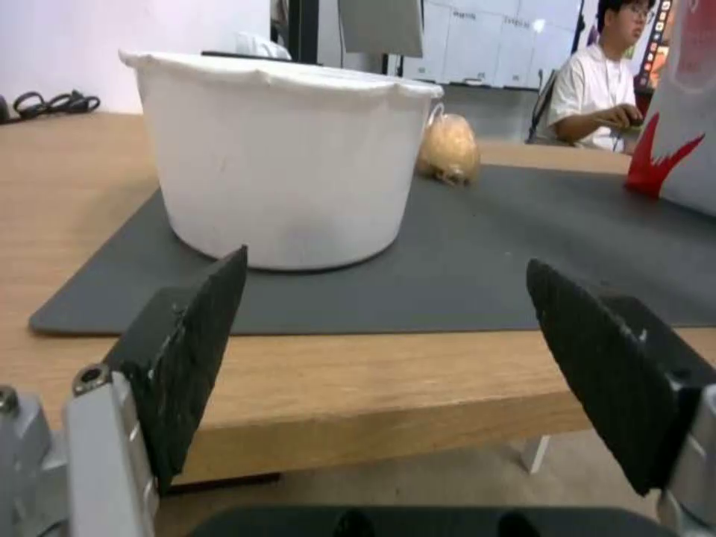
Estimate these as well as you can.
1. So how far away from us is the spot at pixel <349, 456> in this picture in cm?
It's about 16.4cm away.
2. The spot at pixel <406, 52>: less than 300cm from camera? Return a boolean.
true
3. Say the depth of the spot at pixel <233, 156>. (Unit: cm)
Somewhere near 19.8cm.
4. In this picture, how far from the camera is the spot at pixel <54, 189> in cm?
32.5cm, roughly.
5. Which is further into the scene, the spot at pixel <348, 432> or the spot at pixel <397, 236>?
The spot at pixel <397, 236>, I'd say.
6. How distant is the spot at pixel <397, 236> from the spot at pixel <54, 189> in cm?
Around 31.0cm.
